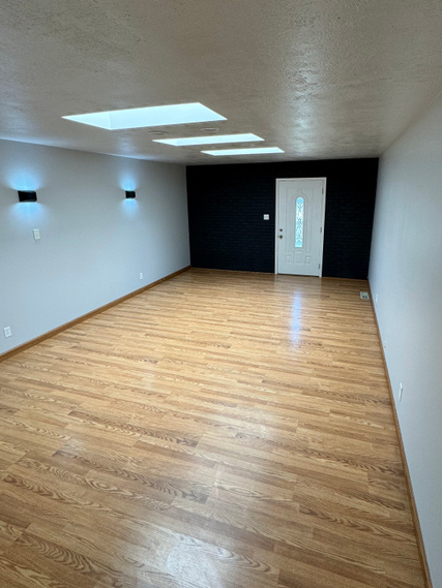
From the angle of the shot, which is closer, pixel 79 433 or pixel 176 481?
pixel 176 481

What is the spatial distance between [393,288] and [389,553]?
202cm

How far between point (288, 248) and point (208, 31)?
5475 millimetres

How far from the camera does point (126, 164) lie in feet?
16.4

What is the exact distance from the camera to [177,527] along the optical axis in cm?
181

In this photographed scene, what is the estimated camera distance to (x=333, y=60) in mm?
1198

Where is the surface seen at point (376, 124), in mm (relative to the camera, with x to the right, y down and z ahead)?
(1320, -1444, 2483)

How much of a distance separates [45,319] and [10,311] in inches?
18.2

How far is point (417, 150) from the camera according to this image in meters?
2.17

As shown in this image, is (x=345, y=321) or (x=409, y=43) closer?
(x=409, y=43)

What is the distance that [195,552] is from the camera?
5.54 feet

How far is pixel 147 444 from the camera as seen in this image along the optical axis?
238 centimetres

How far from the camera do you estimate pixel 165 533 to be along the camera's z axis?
5.85 ft

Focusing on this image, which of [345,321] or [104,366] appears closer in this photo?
[104,366]

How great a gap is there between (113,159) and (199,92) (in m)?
3.54

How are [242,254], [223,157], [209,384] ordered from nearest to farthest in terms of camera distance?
1. [209,384]
2. [223,157]
3. [242,254]

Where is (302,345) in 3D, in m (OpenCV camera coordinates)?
(0.97, 0.58, 3.66)

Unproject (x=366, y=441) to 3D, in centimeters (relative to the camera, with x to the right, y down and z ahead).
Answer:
(106, 105, 227)

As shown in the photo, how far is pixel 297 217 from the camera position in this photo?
6004mm

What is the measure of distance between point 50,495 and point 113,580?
2.27 feet

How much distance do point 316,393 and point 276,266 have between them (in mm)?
3984

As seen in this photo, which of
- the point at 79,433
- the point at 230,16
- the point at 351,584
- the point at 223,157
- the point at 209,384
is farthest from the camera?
the point at 223,157

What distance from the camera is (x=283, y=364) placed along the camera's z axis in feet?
10.8
